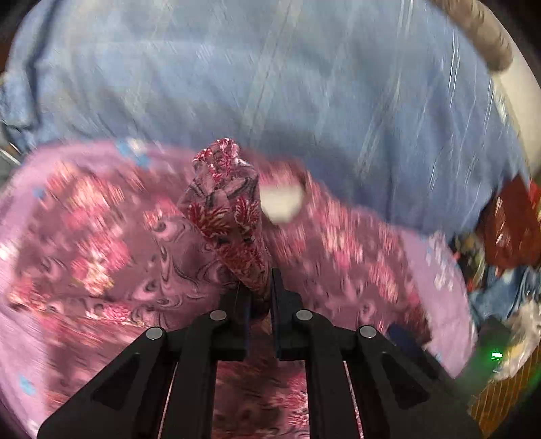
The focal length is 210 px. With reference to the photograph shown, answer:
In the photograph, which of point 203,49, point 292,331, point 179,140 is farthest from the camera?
point 179,140

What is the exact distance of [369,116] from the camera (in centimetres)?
24.5

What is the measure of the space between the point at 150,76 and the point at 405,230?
1.734 feet

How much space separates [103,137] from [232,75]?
220 millimetres

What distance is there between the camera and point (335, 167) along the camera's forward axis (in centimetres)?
29.7

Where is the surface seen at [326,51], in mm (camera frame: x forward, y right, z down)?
(195, 84, -228)

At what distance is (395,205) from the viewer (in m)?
0.333

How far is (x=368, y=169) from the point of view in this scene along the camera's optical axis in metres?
0.296

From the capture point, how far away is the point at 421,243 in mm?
355

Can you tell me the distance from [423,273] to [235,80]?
0.455 meters

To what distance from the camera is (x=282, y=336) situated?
67mm

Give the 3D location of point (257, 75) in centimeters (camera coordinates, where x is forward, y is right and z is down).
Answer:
(22.0, -0.8, -19.4)

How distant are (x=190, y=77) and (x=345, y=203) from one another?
31.1 cm

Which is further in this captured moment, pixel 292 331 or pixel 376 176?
pixel 376 176

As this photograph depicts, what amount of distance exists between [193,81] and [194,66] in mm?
23

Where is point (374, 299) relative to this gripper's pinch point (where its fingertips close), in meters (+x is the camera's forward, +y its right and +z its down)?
(0.108, 0.151, 0.068)

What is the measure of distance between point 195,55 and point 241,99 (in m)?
0.092

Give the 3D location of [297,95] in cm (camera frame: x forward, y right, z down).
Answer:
(23.7, 4.6, -17.2)

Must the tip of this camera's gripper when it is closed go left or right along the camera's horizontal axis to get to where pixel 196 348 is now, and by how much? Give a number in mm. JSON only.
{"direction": "left", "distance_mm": 21}

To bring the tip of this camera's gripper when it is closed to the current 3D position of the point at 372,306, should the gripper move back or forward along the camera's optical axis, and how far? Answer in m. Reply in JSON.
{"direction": "forward", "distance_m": 0.099}

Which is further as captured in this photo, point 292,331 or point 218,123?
point 218,123

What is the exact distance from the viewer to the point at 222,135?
266 millimetres

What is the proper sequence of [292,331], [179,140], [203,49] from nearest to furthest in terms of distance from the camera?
1. [292,331]
2. [203,49]
3. [179,140]

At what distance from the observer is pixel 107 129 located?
22.9 cm

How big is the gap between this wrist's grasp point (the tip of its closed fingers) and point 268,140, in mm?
208

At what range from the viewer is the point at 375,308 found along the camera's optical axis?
0.751 feet

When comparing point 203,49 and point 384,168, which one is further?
point 384,168
